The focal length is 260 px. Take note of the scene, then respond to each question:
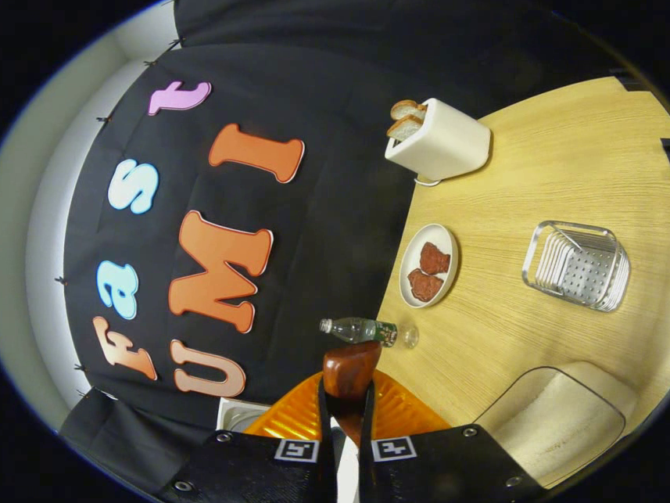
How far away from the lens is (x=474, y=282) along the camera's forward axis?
1.297ft

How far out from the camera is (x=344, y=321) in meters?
0.48

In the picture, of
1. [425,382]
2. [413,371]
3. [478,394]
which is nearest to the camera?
[478,394]

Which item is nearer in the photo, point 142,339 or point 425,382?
point 425,382

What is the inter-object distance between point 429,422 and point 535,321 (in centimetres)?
28.8

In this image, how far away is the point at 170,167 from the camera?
0.65 meters

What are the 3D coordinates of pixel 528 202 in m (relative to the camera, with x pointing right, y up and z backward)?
(0.304, 0.091, -0.300)

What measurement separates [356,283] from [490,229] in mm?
489

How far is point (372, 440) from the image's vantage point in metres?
0.06

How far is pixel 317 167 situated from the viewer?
0.73 metres

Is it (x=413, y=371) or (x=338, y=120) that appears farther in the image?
(x=338, y=120)

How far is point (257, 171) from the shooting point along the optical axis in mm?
702

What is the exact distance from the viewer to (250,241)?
0.72m

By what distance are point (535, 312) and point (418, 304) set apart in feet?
1.00

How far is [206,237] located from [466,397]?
0.80 meters

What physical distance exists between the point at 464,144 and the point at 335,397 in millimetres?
476

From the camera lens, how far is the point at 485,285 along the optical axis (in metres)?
0.36

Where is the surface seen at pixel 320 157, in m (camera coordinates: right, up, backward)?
(-0.048, 0.332, -0.726)

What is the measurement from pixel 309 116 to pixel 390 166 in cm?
32.9

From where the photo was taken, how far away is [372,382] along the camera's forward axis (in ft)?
0.36

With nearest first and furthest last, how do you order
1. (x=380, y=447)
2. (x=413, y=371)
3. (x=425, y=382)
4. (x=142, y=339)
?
(x=380, y=447) < (x=425, y=382) < (x=413, y=371) < (x=142, y=339)

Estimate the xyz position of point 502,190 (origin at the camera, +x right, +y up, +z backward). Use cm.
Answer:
(30.1, 12.9, -36.4)

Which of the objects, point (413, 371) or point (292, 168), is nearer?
point (413, 371)
